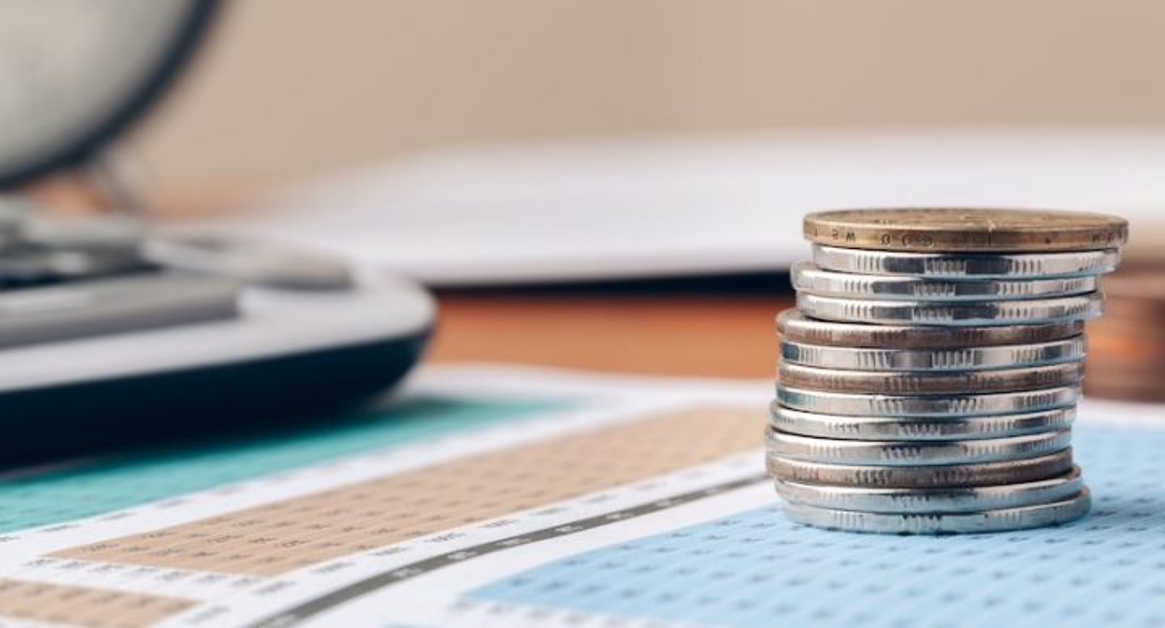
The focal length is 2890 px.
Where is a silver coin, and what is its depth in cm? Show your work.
Location: (965, 264)
Edges: (813, 258), (1117, 264)
Apparent size = sqrt((1117 - 813)**2 + (264 - 258)**2) = 304 px
Real size ~ 2.5 cm
Distance from the camera = focal length * real size / apparent size = 2890 * 2.5 / 304 = 23.8 cm
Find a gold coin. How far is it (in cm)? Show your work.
Location: (966, 230)
Edges: (804, 227), (1125, 230)
Apparent size = sqrt((1125 - 804)**2 + (230 - 227)**2) = 321 px
Real size ~ 2.6 cm
Distance from the camera = focal length * real size / apparent size = 2890 * 2.6 / 321 = 23.4 cm
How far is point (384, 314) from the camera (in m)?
0.317
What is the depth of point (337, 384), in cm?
31.1
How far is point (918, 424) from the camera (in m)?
0.233
